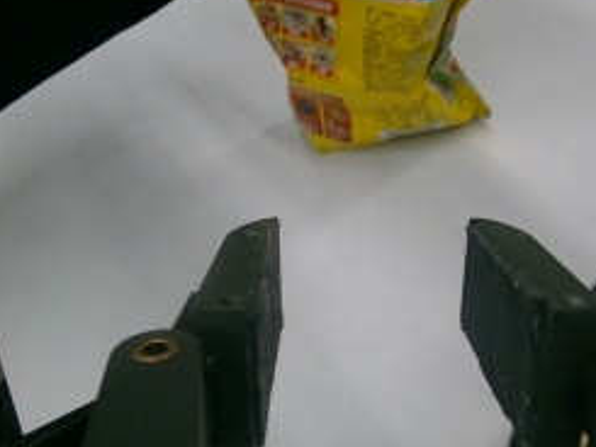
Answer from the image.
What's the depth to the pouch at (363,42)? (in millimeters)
233
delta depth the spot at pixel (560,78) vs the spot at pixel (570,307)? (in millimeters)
212
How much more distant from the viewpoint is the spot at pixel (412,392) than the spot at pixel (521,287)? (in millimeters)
131
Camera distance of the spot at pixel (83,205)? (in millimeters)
363
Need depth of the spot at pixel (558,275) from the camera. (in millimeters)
79
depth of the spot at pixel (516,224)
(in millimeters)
238
